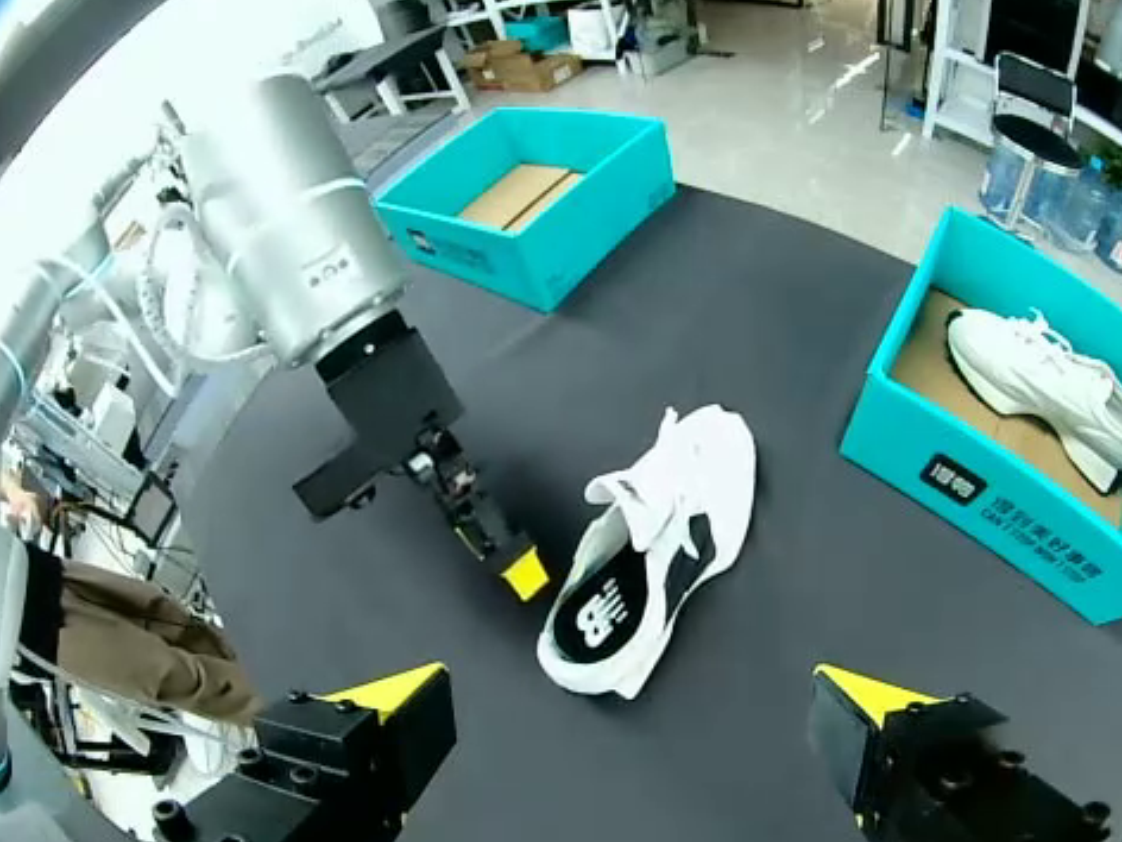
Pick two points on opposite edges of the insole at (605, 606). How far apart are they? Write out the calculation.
Physical span ≈ 5.9 cm
Edges: (580, 583), (634, 633)
Apparent span = √((634 - 580)² + (633 - 583)²) = 74 px
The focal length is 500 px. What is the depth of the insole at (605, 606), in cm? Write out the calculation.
Distance = focal length · physical span / apparent span = 500 · 5.9 / 74 = 39.9 cm
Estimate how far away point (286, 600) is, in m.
0.54
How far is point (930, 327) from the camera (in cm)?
50.8
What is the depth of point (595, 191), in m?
0.55
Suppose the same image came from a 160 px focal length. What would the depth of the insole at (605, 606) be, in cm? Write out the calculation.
Distance = focal length · physical span / apparent span = 160 · 5.9 / 74 = 12.8 cm
